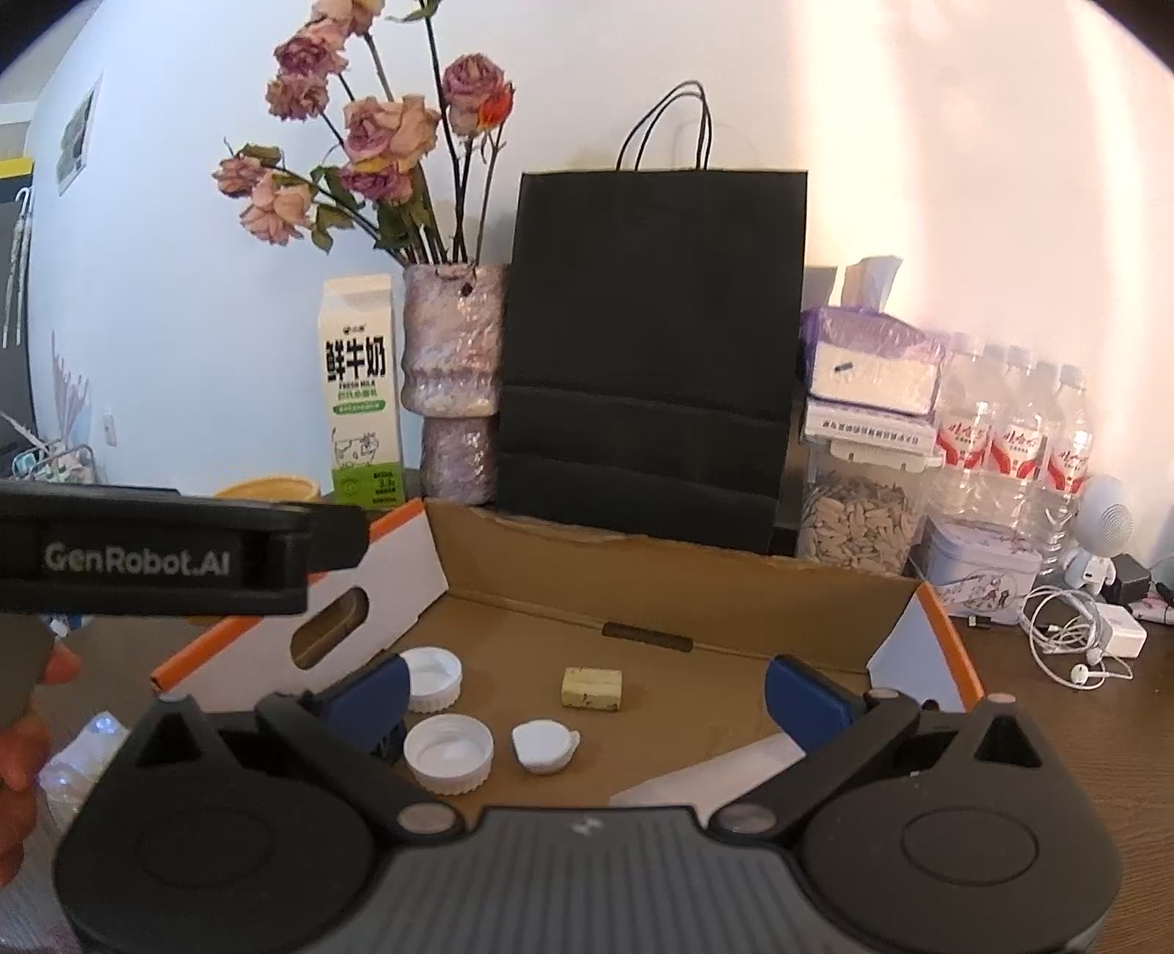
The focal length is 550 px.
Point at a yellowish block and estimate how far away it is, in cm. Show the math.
Location: (593, 687)
Edge pixels: (560, 687), (621, 691)
Apparent size = sqrt((621 - 560)^2 + (691 - 687)^2) = 61 px
Real size: about 3.3 cm
Depth = focal length * real size / apparent size = 550 * 3.3 / 61 = 29.8 cm
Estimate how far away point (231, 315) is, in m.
0.74
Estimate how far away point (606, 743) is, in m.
0.27
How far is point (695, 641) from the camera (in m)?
0.34
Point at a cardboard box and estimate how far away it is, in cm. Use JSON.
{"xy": [662, 579], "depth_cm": 33.2}
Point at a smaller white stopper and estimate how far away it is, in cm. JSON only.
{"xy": [544, 744], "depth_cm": 24.4}
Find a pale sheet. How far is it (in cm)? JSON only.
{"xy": [703, 781], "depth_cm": 18.9}
